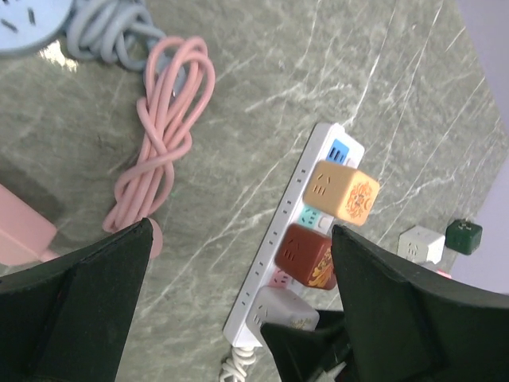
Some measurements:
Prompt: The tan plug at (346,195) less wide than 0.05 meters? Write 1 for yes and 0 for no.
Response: 0

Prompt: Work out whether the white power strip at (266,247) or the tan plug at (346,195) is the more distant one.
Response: The white power strip

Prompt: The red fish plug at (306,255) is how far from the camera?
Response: 34.2 centimeters

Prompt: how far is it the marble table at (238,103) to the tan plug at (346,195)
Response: 14.8 centimeters

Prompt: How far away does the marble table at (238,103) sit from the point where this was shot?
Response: 32.4 centimeters

